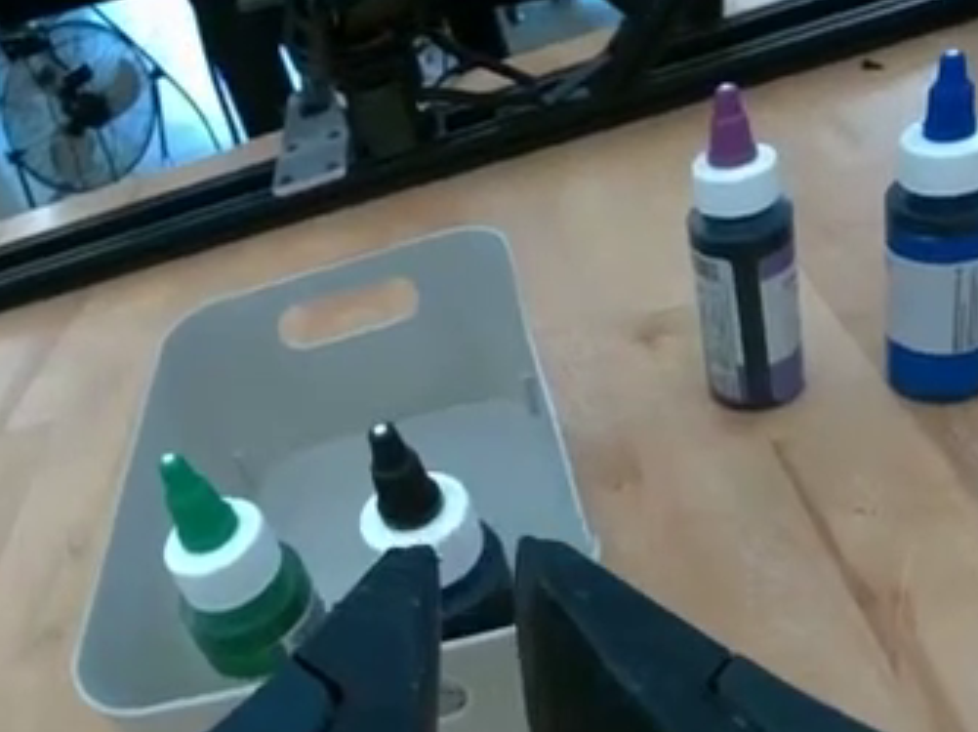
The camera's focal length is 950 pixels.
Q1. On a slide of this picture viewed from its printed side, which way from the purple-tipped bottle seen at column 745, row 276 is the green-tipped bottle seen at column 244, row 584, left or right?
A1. left

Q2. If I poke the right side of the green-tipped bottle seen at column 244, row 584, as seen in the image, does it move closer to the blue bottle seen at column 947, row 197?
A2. no

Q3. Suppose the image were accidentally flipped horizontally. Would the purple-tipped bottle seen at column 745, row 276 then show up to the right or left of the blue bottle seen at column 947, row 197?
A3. right

